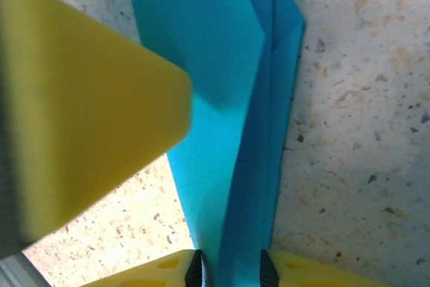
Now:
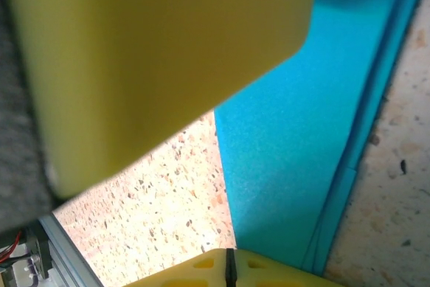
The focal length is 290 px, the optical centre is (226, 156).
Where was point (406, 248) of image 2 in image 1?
[322, 214]
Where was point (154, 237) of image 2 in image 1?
[120, 235]
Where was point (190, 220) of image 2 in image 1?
[157, 214]
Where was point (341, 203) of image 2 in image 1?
[279, 185]
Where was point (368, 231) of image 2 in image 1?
[298, 205]
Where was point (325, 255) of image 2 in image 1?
[269, 227]
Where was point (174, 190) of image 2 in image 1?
[143, 188]
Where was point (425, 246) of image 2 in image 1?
[333, 211]
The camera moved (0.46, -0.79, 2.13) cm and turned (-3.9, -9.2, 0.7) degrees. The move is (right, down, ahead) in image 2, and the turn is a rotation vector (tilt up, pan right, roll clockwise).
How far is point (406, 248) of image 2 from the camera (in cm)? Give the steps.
In image 1: (322, 214)
Lens distortion: small
Corrected for the turn = (322, 214) rotated by (3.9, 9.2, -0.7) degrees = (376, 195)
Shift in y = 195 - 248 = -53 px
Pixels from centre = 195 - 156 = 39 px
Depth = (focal length * move down - pixels from centre * move ahead) / shift = (290 * (-0.79) - 39 * 2.13) / (-53) = (-229.1 - 83.07) / (-53) = -312.17 / (-53) = 5.9 cm
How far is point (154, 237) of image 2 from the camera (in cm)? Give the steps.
In image 1: (120, 235)
Lens distortion: small
Corrected for the turn = (120, 235) rotated by (3.9, 9.2, -0.7) degrees = (172, 212)
Shift in y = 212 - 237 = -25 px
Pixels from centre = 212 - 156 = 56 px
Depth = (focal length * move down - pixels from centre * move ahead) / shift = (290 * (-0.79) - 56 * 2.13) / (-25) = (-229.1 - 119.28) / (-25) = -348.38 / (-25) = 13.9 cm
